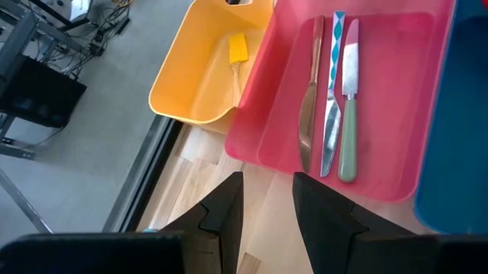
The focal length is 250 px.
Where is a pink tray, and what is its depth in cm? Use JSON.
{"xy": [406, 25], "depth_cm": 29.9}
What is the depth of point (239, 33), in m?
0.405
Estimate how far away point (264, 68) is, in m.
0.317
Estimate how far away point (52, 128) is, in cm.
237.3
